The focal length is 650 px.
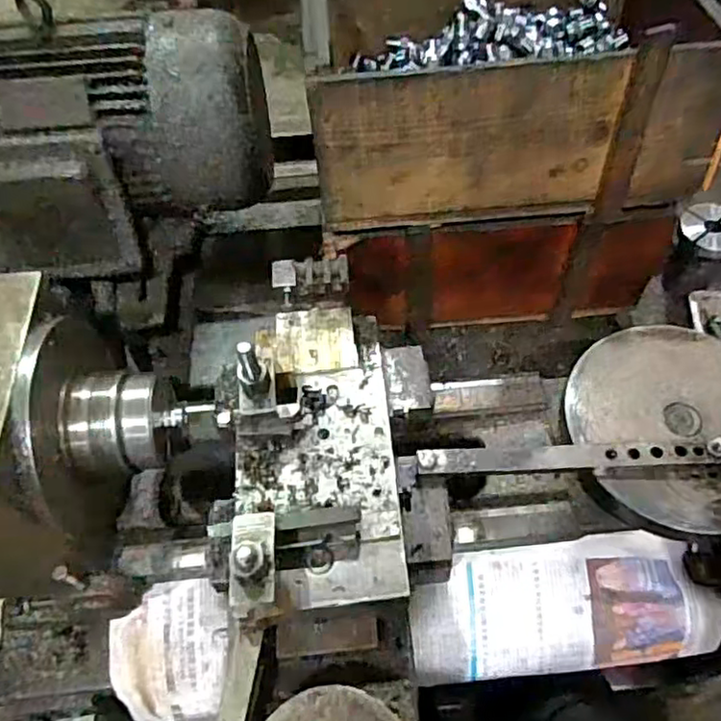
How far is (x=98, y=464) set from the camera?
431 mm

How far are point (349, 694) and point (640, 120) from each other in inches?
19.39

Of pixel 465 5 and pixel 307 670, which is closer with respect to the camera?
pixel 307 670

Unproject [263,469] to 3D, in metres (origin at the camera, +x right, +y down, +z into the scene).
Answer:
(-0.068, 0.078, 0.459)

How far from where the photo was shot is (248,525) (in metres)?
0.39

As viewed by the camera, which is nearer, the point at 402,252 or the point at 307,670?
the point at 307,670

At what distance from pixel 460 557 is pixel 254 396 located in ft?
0.84

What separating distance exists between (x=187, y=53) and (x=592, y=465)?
508 mm

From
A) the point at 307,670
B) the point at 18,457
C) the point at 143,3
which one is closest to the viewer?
the point at 18,457

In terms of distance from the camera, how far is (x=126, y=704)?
0.58m

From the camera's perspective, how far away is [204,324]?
3.847 feet

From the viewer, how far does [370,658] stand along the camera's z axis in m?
0.44

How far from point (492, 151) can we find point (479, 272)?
15.4 centimetres

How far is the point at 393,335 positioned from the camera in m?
0.77

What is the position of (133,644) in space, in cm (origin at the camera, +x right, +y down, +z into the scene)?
(-19.9, 25.0, 57.2)

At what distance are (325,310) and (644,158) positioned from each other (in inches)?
12.31

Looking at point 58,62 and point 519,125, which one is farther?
point 58,62

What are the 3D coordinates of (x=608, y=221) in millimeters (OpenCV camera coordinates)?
(238, -133, 615)

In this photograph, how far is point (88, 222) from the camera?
0.61m

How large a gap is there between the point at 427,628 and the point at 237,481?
23.4 centimetres

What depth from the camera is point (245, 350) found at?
0.42 meters

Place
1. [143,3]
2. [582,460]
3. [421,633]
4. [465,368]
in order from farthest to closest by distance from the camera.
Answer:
1. [143,3]
2. [465,368]
3. [421,633]
4. [582,460]

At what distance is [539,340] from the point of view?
75.3 centimetres
